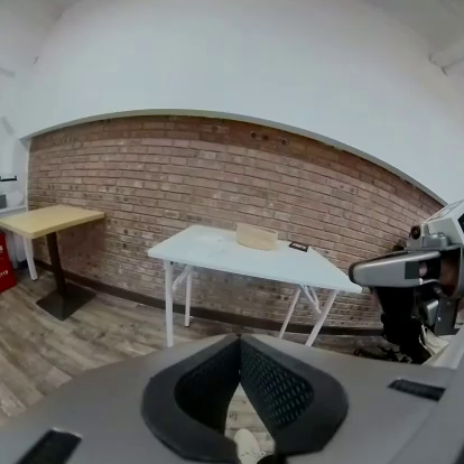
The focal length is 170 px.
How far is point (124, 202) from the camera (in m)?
1.067
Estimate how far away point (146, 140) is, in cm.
94.0
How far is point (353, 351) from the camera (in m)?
1.223
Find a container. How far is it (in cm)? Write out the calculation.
Location: (257, 237)
Opposite edges: (236, 233), (277, 241)
Span in pixels = √((277 - 236)² + (241 - 233)²) = 42 px
Actual span ≈ 21.0 cm
Distance from the camera = focal length × actual span / span in pixels = 170 × 21.0 / 42 = 85.0 cm
